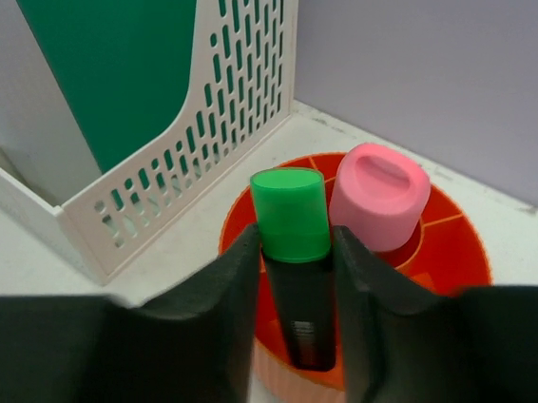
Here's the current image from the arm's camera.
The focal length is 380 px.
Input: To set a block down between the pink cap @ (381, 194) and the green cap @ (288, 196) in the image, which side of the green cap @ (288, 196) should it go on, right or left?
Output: right
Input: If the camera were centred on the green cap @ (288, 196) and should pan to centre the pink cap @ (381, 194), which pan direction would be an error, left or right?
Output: left
